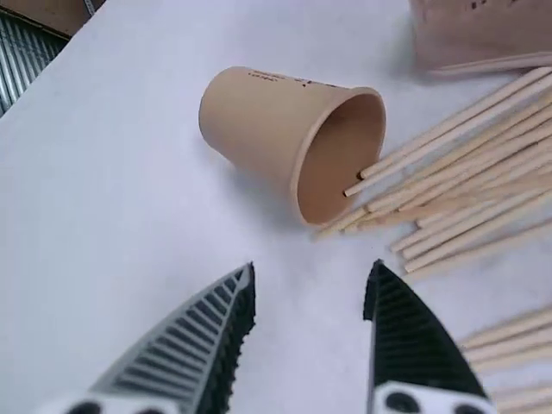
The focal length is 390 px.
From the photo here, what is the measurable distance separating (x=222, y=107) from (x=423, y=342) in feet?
0.510

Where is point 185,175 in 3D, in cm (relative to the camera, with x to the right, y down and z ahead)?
(-6.8, -2.4, 29.2)

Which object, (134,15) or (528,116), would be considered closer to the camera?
(528,116)

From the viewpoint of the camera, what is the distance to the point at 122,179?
31.9 centimetres

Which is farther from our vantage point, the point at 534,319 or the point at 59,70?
the point at 59,70

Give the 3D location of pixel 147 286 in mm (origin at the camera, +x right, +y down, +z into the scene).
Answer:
(-96, 59, 292)

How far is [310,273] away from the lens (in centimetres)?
24.0

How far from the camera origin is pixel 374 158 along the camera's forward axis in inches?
9.06

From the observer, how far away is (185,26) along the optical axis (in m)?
0.312

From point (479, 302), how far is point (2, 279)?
400 millimetres

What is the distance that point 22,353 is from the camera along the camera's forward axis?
341 mm

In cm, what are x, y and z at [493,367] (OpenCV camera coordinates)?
(10.7, 7.9, 19.3)

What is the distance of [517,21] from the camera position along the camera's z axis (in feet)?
0.585

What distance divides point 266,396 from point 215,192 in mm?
138

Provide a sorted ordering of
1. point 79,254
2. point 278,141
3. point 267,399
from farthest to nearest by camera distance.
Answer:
point 79,254 → point 267,399 → point 278,141

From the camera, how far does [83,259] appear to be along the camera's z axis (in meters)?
0.325

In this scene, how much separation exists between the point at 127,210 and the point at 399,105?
21.8cm

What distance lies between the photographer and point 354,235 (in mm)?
233

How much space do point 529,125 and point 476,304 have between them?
97 millimetres

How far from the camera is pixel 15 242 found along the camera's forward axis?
36.5 centimetres

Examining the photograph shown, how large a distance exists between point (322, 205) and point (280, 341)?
0.089 meters

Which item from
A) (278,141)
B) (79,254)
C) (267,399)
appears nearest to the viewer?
(278,141)

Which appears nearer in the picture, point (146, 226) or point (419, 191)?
point (419, 191)
